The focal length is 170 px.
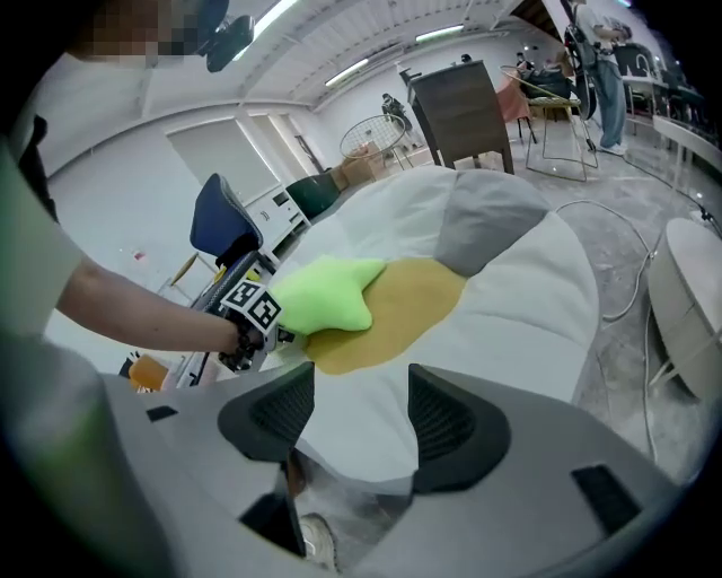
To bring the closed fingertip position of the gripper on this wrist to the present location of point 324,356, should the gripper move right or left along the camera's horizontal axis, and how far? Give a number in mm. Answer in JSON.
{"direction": "left", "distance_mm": 72}

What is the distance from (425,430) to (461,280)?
0.366 m

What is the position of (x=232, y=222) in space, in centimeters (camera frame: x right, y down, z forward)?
(-54.1, -25.6, 60.5)

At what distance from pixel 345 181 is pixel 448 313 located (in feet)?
12.616

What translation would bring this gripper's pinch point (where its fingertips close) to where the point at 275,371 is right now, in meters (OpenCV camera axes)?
(-0.035, -0.009, -0.033)

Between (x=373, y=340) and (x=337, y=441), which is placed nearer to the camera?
(x=337, y=441)

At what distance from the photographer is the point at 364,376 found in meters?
0.271

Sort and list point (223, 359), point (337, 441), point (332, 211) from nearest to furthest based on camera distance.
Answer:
point (337, 441)
point (223, 359)
point (332, 211)

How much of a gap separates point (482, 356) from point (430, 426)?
192 mm

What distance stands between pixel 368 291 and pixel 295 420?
39.9 centimetres

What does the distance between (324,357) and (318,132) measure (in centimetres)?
547.9

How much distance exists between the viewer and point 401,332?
1.032 feet

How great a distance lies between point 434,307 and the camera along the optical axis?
0.325 meters

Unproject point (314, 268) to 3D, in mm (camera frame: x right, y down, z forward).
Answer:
(-123, -40, 445)

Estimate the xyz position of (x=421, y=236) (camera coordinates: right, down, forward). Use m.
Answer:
(0.191, -0.146, 0.507)

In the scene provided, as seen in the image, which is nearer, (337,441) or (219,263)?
(337,441)

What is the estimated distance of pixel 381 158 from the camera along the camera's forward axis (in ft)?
10.811

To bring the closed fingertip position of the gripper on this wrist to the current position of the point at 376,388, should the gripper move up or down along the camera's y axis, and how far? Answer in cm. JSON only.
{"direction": "down", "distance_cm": 11.3}

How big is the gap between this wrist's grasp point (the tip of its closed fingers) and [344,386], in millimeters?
215

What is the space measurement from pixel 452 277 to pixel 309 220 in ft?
9.595

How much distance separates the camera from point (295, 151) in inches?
128.95

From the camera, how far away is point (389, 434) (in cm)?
18.9

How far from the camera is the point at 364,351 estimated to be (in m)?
0.317

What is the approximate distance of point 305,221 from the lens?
249.1cm

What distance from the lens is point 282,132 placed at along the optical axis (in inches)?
116.93

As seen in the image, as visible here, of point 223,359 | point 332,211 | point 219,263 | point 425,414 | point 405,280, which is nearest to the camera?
point 425,414
